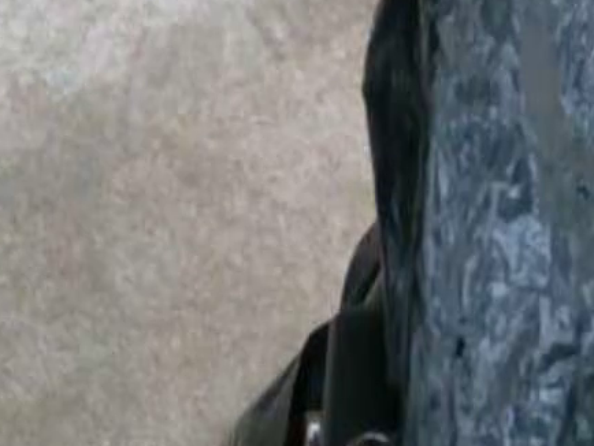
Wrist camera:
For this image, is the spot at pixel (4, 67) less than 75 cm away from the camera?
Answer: yes
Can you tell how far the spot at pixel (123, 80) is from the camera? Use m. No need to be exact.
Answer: around 0.45 m
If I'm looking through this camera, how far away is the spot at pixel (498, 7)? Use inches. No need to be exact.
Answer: around 4 in
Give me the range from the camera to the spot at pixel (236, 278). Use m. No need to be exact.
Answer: around 0.42 m
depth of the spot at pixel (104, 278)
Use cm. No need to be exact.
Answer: around 38 cm
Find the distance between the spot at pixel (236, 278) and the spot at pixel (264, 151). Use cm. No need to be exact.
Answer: around 9 cm
